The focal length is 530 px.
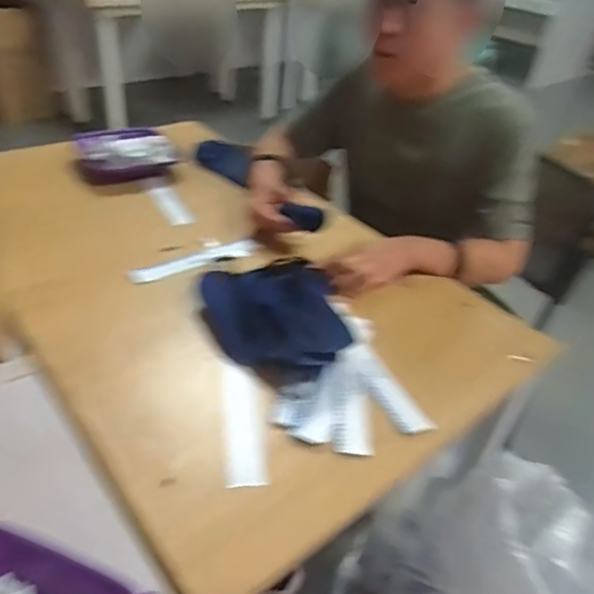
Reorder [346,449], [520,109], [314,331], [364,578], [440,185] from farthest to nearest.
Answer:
[440,185] → [520,109] → [364,578] → [314,331] → [346,449]

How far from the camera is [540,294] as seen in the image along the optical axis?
134.6cm

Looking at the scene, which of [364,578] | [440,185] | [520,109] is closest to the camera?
[364,578]

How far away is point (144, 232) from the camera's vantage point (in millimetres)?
898

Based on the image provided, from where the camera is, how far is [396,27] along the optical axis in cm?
83.7

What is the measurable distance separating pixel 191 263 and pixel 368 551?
0.532m

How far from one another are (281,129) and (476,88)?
411 millimetres

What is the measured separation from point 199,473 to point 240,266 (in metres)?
0.347

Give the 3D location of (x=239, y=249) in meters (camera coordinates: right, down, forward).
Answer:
(-0.094, -0.078, 0.868)

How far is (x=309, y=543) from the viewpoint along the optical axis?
0.500m

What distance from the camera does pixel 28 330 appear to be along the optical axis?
0.685 meters

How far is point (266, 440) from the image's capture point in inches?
22.90

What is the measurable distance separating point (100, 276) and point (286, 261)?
11.12 inches

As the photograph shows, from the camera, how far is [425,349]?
745 millimetres

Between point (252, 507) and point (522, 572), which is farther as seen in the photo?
point (522, 572)

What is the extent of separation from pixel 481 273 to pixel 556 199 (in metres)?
1.413

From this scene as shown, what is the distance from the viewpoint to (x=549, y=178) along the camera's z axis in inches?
86.52

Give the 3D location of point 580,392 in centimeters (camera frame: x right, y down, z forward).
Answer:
(110.3, 37.3, 207.4)

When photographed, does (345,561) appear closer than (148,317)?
No

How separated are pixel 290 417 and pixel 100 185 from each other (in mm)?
670

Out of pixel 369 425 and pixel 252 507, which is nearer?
pixel 252 507

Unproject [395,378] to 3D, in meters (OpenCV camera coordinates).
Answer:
(0.128, 0.106, 0.693)

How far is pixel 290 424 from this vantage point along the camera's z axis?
0.597 meters
